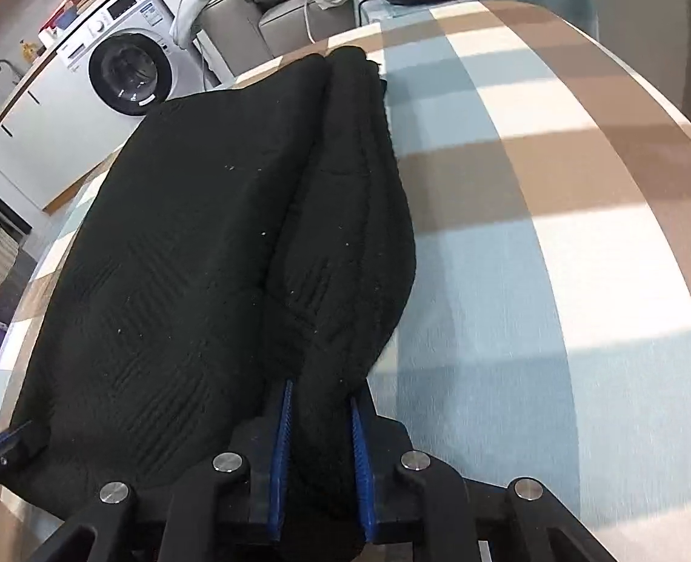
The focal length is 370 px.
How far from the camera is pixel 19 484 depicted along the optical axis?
0.13 meters

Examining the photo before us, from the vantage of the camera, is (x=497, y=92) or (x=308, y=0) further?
(x=308, y=0)

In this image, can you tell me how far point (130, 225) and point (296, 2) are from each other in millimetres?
1445

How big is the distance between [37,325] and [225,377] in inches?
13.00

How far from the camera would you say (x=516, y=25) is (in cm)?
28.5

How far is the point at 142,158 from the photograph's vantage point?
0.28 meters

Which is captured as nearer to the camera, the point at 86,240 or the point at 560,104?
the point at 560,104

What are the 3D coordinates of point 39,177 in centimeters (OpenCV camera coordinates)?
(-219.4, -79.6, 194.5)

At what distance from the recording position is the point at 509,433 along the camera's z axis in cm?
11.5

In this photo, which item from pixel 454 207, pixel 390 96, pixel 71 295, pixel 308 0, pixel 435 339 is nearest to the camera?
pixel 435 339

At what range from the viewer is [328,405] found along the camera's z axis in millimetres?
110

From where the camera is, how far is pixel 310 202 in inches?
6.94

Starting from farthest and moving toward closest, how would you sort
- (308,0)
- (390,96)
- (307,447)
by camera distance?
(308,0), (390,96), (307,447)

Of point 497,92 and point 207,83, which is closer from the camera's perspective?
point 497,92

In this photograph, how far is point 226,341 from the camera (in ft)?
0.42

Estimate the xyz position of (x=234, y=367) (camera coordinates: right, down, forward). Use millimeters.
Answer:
(-38, 29, 120)

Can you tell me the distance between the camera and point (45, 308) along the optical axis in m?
0.30

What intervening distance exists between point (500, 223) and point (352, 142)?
8.7 centimetres

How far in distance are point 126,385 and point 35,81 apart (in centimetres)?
242.2

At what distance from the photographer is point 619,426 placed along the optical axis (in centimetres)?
9.9

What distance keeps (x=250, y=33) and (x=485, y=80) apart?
1.40m

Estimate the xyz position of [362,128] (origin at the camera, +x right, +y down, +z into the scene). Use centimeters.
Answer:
(1.1, -8.4, 19.3)

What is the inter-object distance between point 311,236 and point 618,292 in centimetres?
13.6
